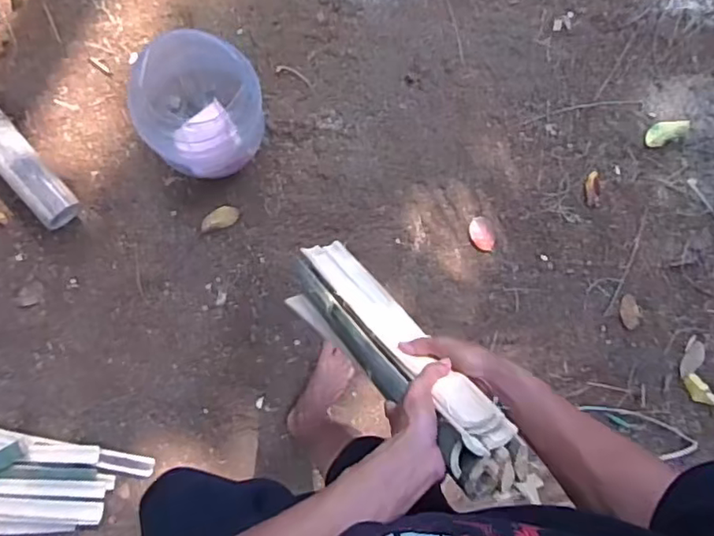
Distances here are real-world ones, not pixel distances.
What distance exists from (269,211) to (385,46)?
480mm

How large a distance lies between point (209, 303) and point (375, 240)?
1.364ft

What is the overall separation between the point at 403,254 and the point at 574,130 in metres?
0.531

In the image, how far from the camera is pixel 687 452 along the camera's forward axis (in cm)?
149.9

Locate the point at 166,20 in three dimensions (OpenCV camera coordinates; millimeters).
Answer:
(-442, -573, 1405)

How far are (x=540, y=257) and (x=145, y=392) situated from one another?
991mm

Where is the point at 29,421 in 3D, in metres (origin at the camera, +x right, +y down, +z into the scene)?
(-0.748, 0.350, 1.383)

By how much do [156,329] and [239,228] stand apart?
30.3cm

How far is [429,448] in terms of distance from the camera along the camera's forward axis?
563 mm

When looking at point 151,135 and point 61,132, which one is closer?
point 151,135

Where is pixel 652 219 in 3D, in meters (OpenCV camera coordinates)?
(0.735, -0.121, 1.508)

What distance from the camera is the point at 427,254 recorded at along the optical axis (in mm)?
1443

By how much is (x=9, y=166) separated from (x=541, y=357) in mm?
1272

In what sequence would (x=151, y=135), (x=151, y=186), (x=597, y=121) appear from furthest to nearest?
(x=597, y=121)
(x=151, y=186)
(x=151, y=135)

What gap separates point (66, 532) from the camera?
4.519 feet

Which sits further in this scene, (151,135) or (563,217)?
(563,217)

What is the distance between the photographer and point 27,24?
1.397 meters

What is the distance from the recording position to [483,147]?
1.466 m

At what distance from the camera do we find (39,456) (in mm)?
1377

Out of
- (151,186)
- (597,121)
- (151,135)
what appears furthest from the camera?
(597,121)

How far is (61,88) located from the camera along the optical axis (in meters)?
1.391

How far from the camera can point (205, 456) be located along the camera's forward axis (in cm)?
141.1
